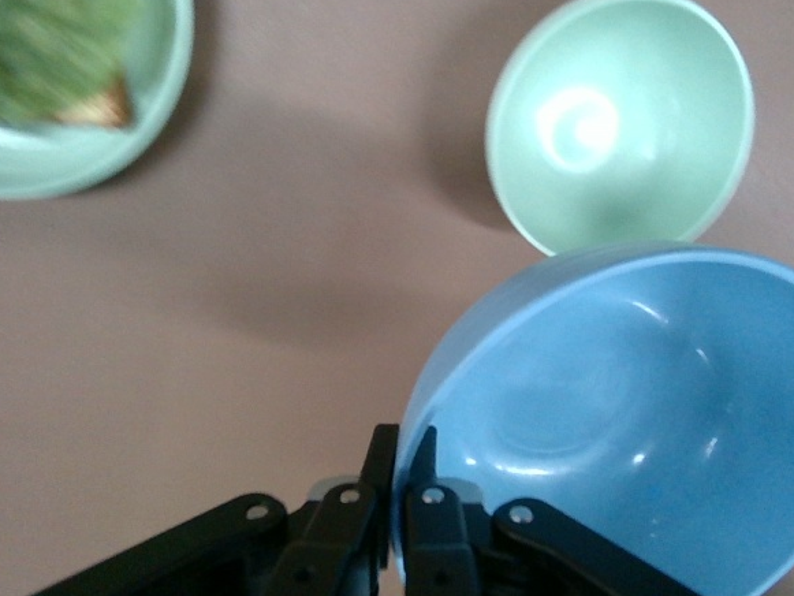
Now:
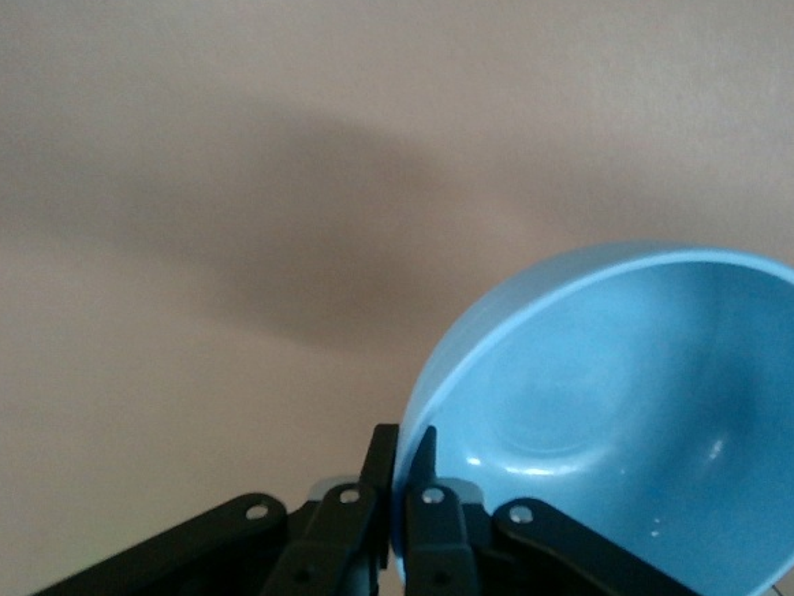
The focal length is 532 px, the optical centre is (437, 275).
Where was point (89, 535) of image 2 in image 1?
out of view
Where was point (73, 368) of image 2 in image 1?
hidden
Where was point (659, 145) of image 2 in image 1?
hidden
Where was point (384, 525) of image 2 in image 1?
on the gripper
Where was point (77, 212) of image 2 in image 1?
[239, 437]
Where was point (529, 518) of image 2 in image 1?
on the gripper
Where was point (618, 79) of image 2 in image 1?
hidden
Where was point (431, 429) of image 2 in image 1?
on the gripper
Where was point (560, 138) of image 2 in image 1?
hidden
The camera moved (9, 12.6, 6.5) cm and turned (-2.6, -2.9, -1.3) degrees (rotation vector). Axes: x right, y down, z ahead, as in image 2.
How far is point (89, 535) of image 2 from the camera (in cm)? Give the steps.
Same point in image 1: out of view, so can't triangulate
Depth by eye ≈ 39.6 cm
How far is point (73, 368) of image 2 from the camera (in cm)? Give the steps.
Same point in image 1: hidden, so can't triangulate
Depth by eye ≈ 34.0 cm
